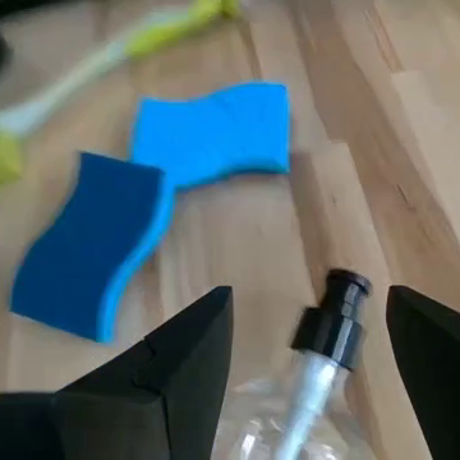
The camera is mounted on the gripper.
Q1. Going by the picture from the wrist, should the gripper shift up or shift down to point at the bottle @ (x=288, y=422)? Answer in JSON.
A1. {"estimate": "down"}

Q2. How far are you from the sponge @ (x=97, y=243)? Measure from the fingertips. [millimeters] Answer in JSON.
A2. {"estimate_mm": 177}

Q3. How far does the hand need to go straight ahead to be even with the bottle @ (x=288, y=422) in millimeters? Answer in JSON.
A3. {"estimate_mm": 35}

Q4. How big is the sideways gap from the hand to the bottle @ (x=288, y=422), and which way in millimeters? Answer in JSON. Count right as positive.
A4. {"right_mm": -6}

